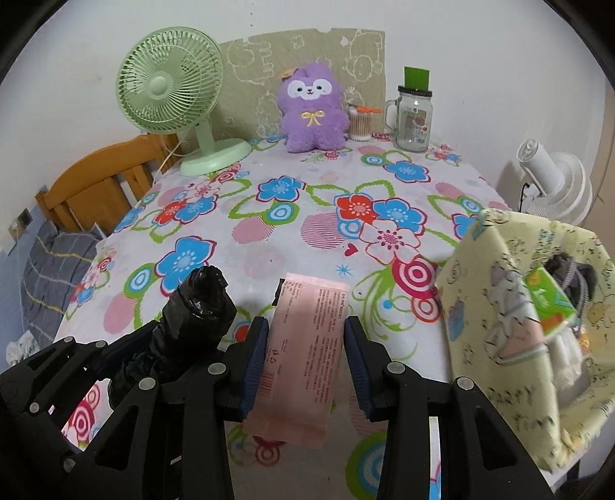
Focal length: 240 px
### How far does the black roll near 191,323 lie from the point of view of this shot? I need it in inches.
3.9in

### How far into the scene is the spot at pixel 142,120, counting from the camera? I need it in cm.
29.7cm

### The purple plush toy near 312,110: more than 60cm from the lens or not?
nope

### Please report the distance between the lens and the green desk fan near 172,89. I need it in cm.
26.1cm

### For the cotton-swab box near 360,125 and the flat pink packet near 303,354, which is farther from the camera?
the cotton-swab box

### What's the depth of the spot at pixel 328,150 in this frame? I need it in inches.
17.2in

